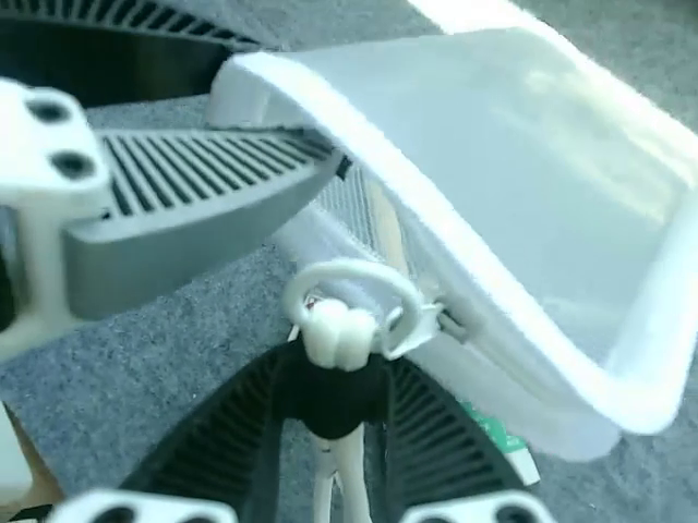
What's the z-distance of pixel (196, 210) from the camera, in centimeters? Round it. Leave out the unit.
8

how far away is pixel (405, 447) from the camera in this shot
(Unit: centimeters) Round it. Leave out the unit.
9

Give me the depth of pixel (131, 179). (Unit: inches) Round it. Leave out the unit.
3

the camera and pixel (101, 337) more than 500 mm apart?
no

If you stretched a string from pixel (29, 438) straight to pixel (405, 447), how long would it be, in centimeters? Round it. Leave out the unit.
18

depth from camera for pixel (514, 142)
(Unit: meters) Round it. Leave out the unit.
0.24

